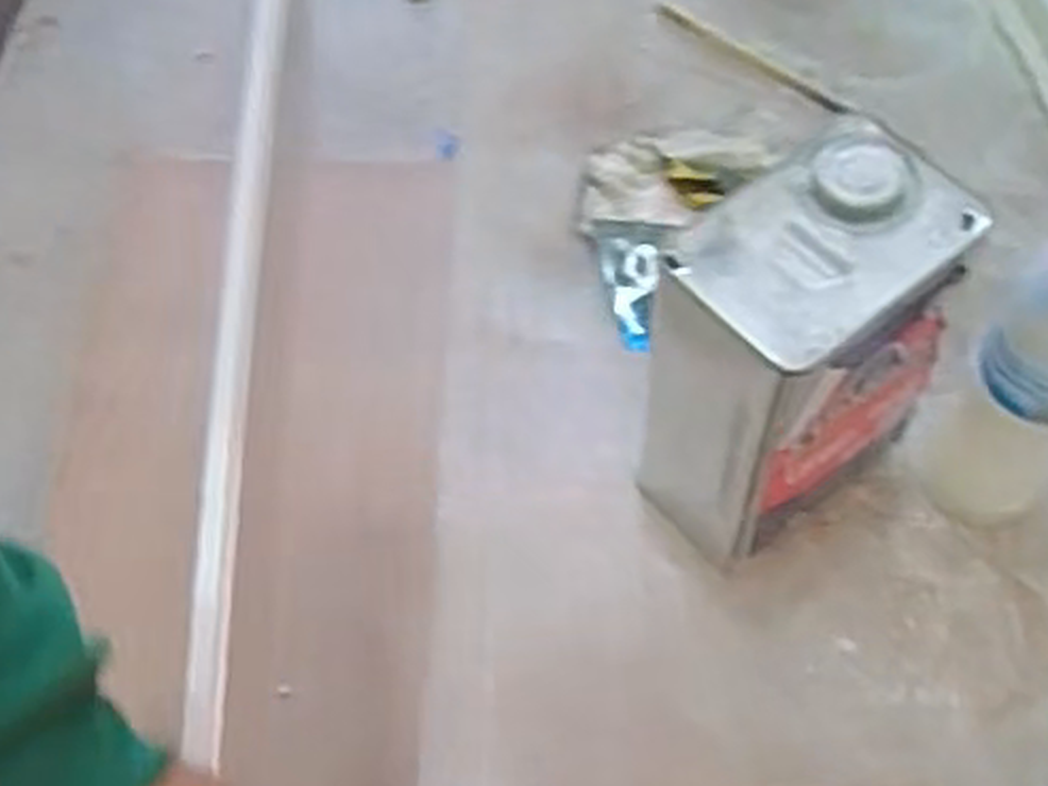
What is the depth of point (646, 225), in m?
0.917
